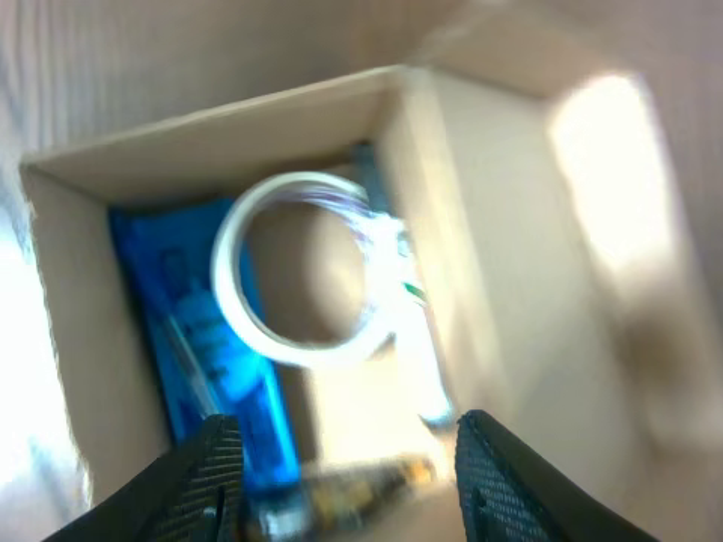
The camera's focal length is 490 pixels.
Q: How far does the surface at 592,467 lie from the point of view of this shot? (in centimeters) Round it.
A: Roughly 21 centimeters.
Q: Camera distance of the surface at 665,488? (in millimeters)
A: Roughly 255 millimeters.
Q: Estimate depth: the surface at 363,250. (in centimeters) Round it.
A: Roughly 27 centimeters.
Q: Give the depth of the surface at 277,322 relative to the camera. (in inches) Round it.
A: Roughly 10 inches.
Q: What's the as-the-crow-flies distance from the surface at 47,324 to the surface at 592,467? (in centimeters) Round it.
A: Roughly 22 centimeters.
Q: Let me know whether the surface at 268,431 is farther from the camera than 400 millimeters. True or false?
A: False.
